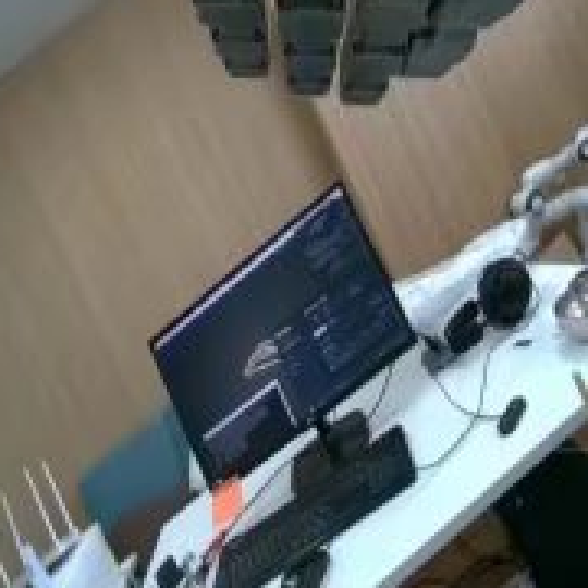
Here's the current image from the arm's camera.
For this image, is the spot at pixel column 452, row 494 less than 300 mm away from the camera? No
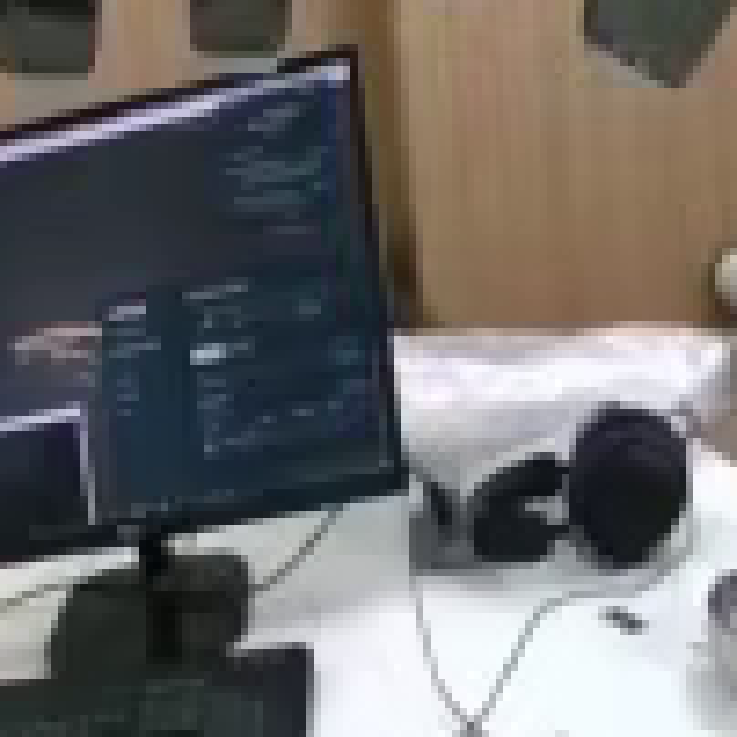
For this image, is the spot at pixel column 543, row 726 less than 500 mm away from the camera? No
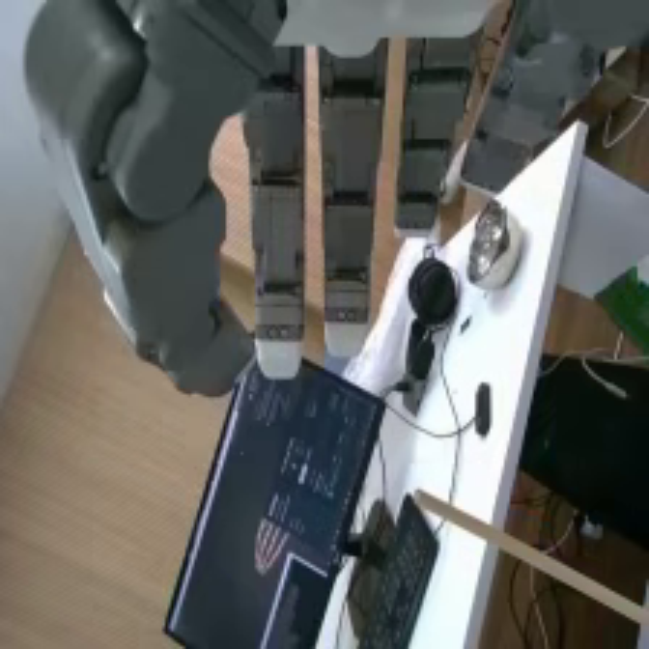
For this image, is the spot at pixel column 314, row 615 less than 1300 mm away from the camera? Yes
